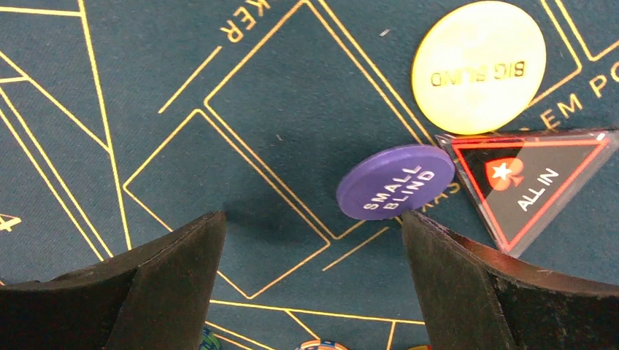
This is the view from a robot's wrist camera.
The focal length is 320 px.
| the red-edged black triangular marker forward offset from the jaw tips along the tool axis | 5 mm. |
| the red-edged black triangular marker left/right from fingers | Right 91 mm. |
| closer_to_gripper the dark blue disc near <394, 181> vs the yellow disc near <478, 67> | The dark blue disc. |
